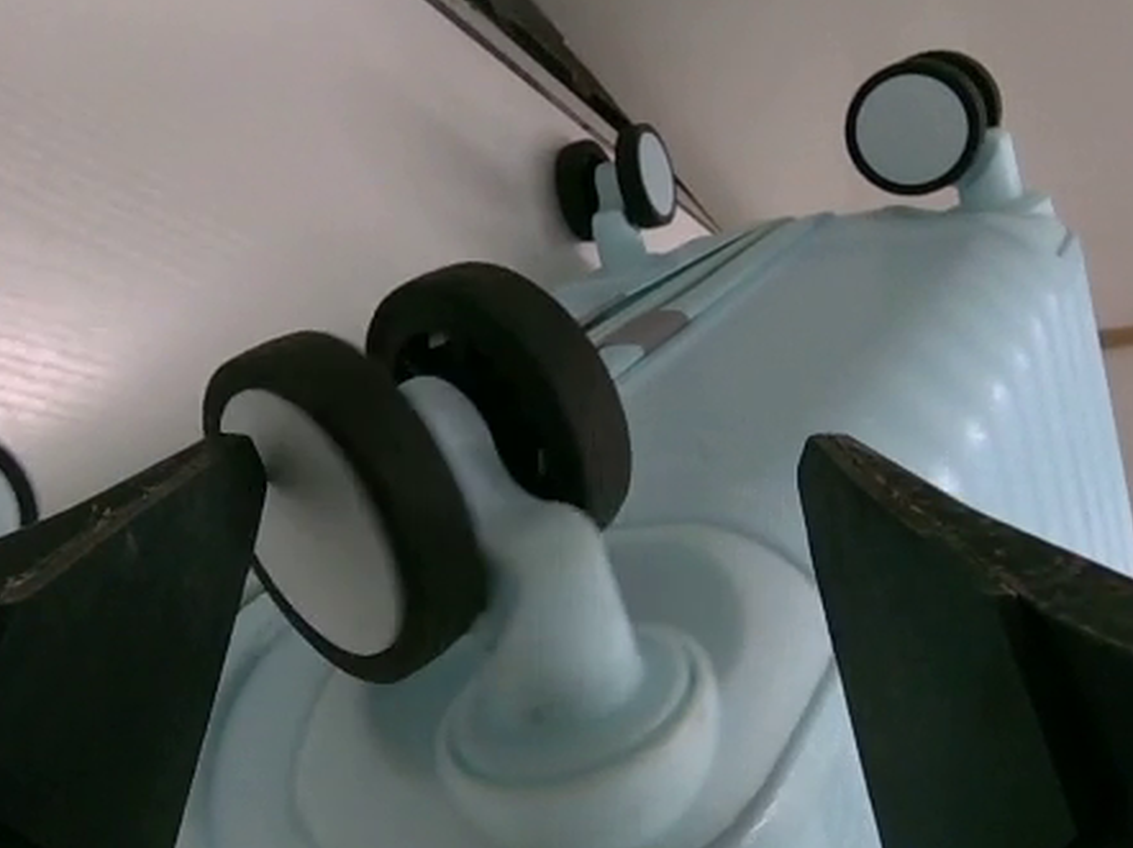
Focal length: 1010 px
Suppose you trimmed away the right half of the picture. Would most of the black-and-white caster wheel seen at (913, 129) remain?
no

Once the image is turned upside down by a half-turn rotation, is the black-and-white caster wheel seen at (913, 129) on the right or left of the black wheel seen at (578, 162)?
left

